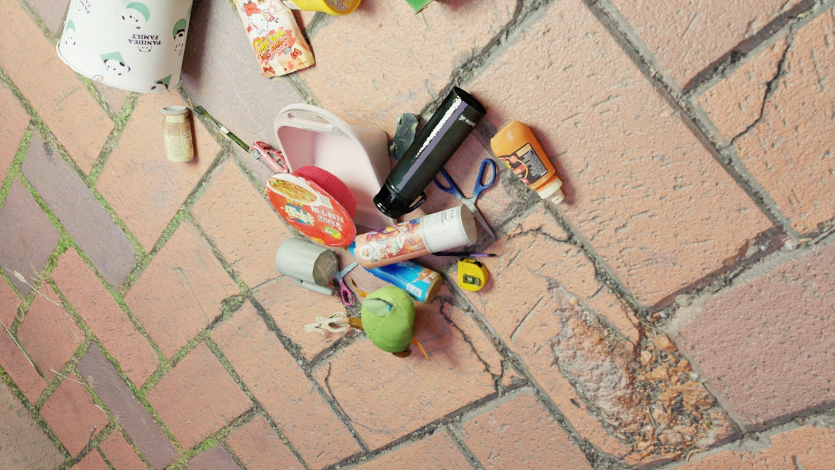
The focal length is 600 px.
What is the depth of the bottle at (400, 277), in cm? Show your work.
Opposite edges: (370, 269), (430, 302)
Real size across the view ≈ 13.2 cm
Apparent size = √((430 - 370)² + (302 - 269)²) = 68 px
Distance = focal length · real size / apparent size = 600 · 13.2 / 68 = 116.5 cm
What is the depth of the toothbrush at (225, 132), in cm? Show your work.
Opposite edges: (195, 106), (259, 158)
Real size across the view ≈ 17.7 cm
Apparent size = √((259 - 195)² + (158 - 106)²) = 82 px
Distance = focal length · real size / apparent size = 600 · 17.7 / 82 = 129.5 cm
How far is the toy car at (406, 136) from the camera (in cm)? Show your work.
Opposite edges: (411, 113), (397, 160)
Real size across the view ≈ 8.8 cm
Apparent size = √((411 - 397)² + (160 - 113)²) = 49 px
Distance = focal length · real size / apparent size = 600 · 8.8 / 49 = 107.8 cm
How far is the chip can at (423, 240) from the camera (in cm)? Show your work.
Opposite edges: (354, 251), (475, 222)
Real size across the view ≈ 22.4 cm
Apparent size = √((475 - 354)² + (251 - 222)²) = 124 px
Distance = focal length · real size / apparent size = 600 · 22.4 / 124 = 108.4 cm
